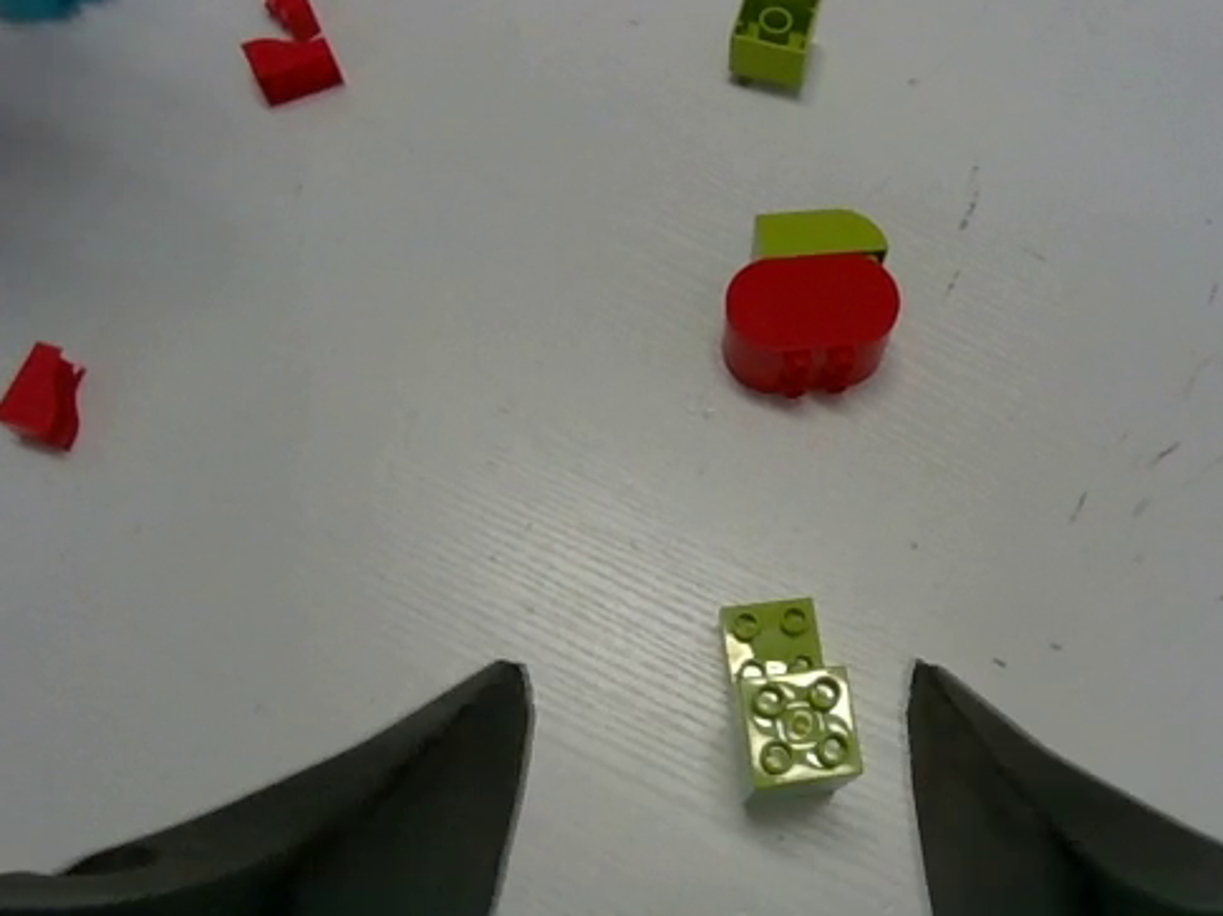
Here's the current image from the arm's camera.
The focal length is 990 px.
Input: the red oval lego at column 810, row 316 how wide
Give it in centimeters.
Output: About 5.9 centimeters across.
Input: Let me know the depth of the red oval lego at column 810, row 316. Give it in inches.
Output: The camera is 13.8 inches from the red oval lego at column 810, row 316.
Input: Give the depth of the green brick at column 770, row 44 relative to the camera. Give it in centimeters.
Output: Estimated at 40.0 centimeters.
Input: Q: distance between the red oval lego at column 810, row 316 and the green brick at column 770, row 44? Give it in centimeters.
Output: Looks like 13.4 centimeters.
